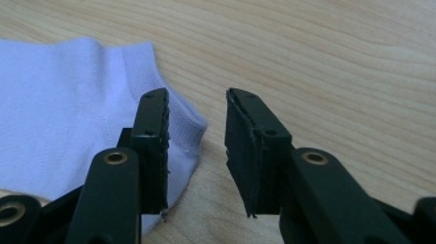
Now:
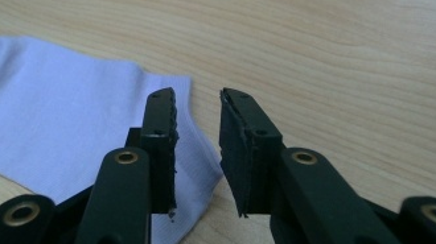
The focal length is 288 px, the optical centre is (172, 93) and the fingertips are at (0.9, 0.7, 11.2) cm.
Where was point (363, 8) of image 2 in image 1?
[399, 4]
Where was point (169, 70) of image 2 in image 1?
[181, 66]
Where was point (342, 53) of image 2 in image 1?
[375, 53]
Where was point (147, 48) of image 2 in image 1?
[157, 40]
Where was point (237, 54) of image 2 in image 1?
[257, 51]
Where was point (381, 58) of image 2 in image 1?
[419, 60]
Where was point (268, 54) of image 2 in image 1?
[292, 52]
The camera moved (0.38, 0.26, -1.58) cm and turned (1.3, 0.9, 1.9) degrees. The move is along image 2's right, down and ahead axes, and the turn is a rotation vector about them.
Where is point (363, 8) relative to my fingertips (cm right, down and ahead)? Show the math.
Match in image 1: (399, 4)
Lens distortion: small
Without the rotation = (399, 4) rotated by (-1.3, -0.9, -1.9) degrees = (387, 5)
Shift in x = 387 - 363 = 24 px
Pixels from centre = 387 - 172 = 215 px
Depth = (focal length · move right - pixels from centre · move ahead) / shift = (288 · 0.38 - 215 · (-1.58)) / 24 = (109.44 - (-339.7)) / 24 = 449.14 / 24 = 18.7 cm
Right of the camera ≈ 12.6 cm
Down from the camera ≈ -5.6 cm
Offset = (right, down, depth) - fingertips = (12.6, -5.6, 18.7) - (0.9, 0.7, 11.2) = (11.7, -6.3, 7.5) cm
Is that point where the fingertips would close? no
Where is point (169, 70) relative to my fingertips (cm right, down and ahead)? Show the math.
Match in image 1: (181, 66)
Lens distortion: small
Without the rotation = (181, 66) rotated by (-1.3, -0.9, -1.9) degrees = (176, 72)
Shift in x = 176 - 169 = 7 px, too small to triangulate
Estimated depth ≈ 17.2 cm
Right of the camera = (x - centre x) · depth / focal length = (169 - 172) · 17.2 / 288 = -0.2 cm
Down from the camera = (y - centre y) · depth / focal length = (70 - 93) · 17.2 / 288 = -1.4 cm
Offset = (right, down, depth) - fingertips = (-0.2, -1.4, 17.2) - (0.9, 0.7, 11.2) = (-1.1, -2.1, 6.0) cm
Is that point where the fingertips would close? no
